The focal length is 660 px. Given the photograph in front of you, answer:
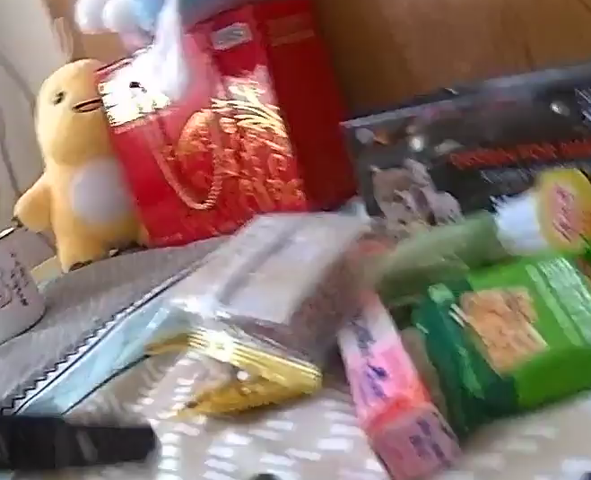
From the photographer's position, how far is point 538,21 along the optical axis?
50.5cm

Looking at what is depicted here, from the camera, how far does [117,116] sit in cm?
64.9

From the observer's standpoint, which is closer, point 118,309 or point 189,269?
point 118,309

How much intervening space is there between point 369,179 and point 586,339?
0.238m

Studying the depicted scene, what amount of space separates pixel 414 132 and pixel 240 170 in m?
0.238

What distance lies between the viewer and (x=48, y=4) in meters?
0.816

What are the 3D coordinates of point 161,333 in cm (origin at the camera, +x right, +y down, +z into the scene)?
(-7.9, 5.3, 38.8)

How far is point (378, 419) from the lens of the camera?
0.195 meters

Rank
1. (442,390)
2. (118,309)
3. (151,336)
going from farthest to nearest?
(118,309), (151,336), (442,390)

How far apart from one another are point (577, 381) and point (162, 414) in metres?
0.189

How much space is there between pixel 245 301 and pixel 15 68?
81.0 centimetres

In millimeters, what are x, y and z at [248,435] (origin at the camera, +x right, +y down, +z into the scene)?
(-20, 76, 257)

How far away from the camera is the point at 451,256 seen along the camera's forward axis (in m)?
0.306

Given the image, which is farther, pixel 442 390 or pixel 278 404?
pixel 278 404

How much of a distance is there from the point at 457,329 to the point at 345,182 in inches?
15.83

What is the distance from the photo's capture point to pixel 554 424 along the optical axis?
19.3 cm

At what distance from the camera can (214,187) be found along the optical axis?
2.014 ft

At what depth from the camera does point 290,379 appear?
26.1cm

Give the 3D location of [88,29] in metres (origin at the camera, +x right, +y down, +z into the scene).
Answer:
(-0.210, -0.210, 0.624)

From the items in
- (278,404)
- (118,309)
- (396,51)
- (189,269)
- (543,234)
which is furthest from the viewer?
(396,51)

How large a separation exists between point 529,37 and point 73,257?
0.505 m

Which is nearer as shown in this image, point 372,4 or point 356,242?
point 356,242

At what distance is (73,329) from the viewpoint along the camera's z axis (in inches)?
18.66
